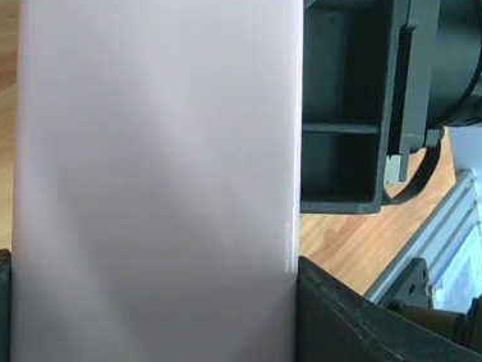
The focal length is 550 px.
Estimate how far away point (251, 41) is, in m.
0.124
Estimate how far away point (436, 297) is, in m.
0.589
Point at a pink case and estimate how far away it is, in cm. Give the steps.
Position in the image: (159, 159)
Opposite edges: (15, 211), (297, 218)
Span in the image = sqrt((297 - 15)**2 + (218 - 211)**2) = 282 px
Physical span ~ 6.4 cm
Depth = focal length * physical span / span in the image = 550 * 6.4 / 282 = 12.5 cm
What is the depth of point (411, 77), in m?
0.162
